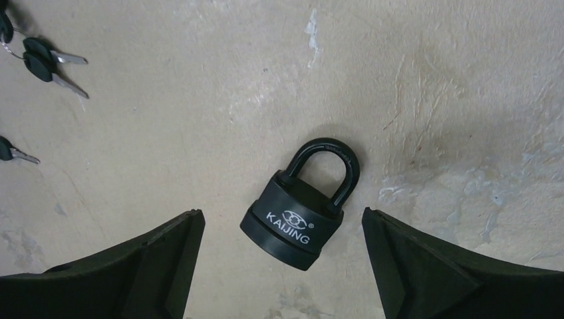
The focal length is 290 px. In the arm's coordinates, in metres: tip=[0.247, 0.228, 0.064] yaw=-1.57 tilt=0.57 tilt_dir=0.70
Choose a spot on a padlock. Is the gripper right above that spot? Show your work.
Padlock: at (292, 219)
Spot straight below the gripper: (310, 180)
Gap right in the picture ≈ -0.005 m
Gap up in the picture ≈ -0.021 m
Picture right, in the arm's axes = (cos(yaw), sin(yaw)) = (cos(-1.57), sin(-1.57)) = (0.001, -1.000)
Picture up, in the arm's axes = (-sin(yaw), cos(yaw)) = (1.000, 0.001)
Move = gap right × picture right + gap up × picture up = -0.005 × (0.001, -1.000) + (-0.021) × (1.000, 0.001) = (-0.021, 0.005) m
Target = tip + move = (0.247, 0.228) + (-0.021, 0.005) = (0.226, 0.233) m
Length of the move = √((-0.021)² + 0.005²) = 0.022 m
Lined up (within 0.02 m)? 0.022 ≥ 0.02, so no
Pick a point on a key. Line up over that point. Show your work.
Key: at (40, 66)
Spot straight below the gripper: (310, 180)
Gap right in the picture ≈ -0.222 m
Gap up in the picture ≈ 0.065 m
Picture right, in the arm's axes = (cos(yaw), sin(yaw)) = (cos(-1.57), sin(-1.57)) = (0.001, -1.000)
Picture up, in the arm's axes = (-sin(yaw), cos(yaw)) = (1.000, 0.001)
Move = gap right × picture right + gap up × picture up = -0.222 × (0.001, -1.000) + 0.065 × (1.000, 0.001) = (0.065, 0.222) m
Target = tip + move = (0.247, 0.228) + (0.065, 0.222) = (0.312, 0.450) m
Length of the move = √(0.065² + 0.222²) = 0.231 m
Lined up already (within 0.02 m)? 0.231 ≥ 0.02, so no
